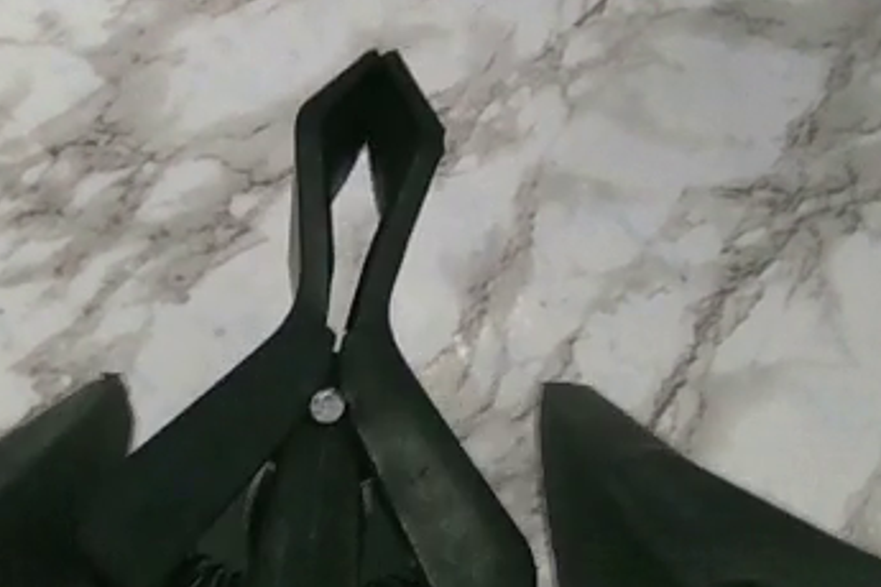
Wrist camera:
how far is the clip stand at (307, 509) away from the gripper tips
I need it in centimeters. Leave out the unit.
1.6

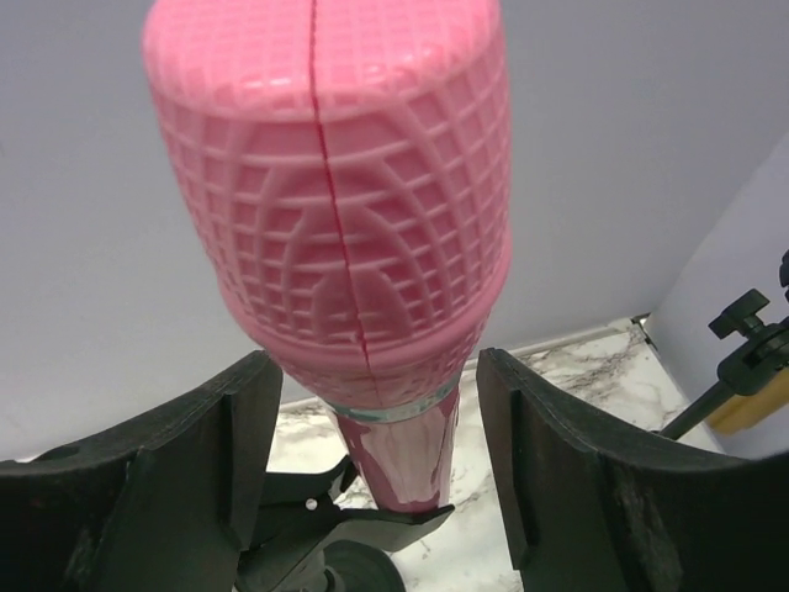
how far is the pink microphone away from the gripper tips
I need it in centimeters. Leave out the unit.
9.6

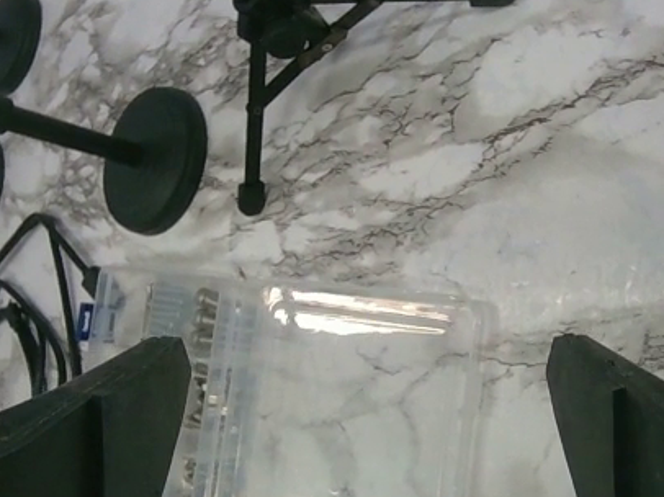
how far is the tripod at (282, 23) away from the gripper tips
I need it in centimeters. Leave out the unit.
23.2

